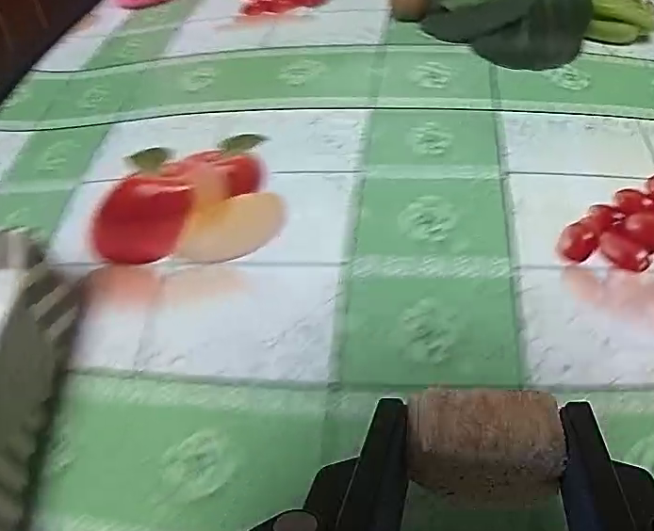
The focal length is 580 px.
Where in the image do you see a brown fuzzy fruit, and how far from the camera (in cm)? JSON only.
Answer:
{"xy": [485, 447], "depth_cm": 10.2}

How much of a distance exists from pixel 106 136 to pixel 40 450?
167 millimetres

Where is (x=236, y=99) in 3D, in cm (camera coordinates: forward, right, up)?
(28.6, -4.9, 8.3)

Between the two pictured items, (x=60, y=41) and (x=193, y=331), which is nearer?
(x=193, y=331)

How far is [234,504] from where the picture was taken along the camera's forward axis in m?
0.157

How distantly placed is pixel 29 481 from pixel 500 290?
0.175 metres

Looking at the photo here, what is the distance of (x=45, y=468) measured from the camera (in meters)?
0.171

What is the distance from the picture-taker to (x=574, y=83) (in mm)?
263

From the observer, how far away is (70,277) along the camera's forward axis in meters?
0.224

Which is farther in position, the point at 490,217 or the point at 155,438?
the point at 490,217

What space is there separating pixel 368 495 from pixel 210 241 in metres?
0.153

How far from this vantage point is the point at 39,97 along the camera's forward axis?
12.90 inches

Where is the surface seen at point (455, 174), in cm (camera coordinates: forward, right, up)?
(22.9, 5.1, 3.7)

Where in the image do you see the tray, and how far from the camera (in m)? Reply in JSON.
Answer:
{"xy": [3, 421], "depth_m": 0.152}

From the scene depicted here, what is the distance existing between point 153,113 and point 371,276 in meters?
0.163

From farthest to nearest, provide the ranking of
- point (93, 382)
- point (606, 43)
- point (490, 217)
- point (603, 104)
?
point (606, 43)
point (603, 104)
point (490, 217)
point (93, 382)

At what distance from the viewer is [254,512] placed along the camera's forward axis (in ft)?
0.506

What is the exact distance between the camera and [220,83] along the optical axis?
11.75 inches

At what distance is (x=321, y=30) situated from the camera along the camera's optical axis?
0.324 m
